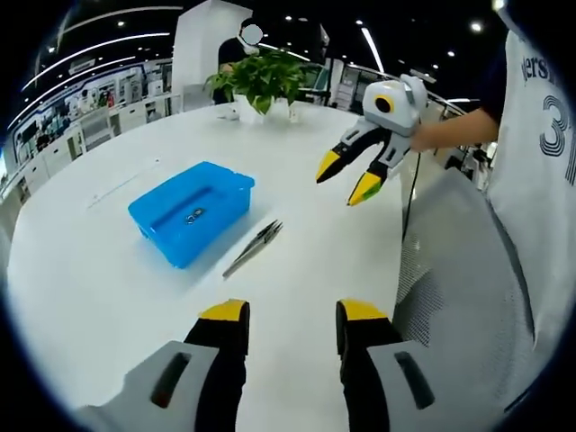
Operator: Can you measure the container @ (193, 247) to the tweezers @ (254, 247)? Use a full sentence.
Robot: The container @ (193, 247) and the tweezers @ (254, 247) are 8.1cm apart.
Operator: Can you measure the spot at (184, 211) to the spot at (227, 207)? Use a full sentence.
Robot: The spot at (184, 211) and the spot at (227, 207) are 9.4cm apart.
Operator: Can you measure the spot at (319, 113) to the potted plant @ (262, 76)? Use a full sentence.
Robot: The spot at (319, 113) and the potted plant @ (262, 76) are 75.6cm apart.
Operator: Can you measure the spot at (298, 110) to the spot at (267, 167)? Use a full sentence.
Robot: The spot at (298, 110) and the spot at (267, 167) are 53.4cm apart.
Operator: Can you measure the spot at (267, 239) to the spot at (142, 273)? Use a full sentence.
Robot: The spot at (267, 239) and the spot at (142, 273) are 18.4cm apart.
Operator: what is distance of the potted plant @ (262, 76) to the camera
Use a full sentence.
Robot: The image puts the potted plant @ (262, 76) at a depth of 51.7cm.
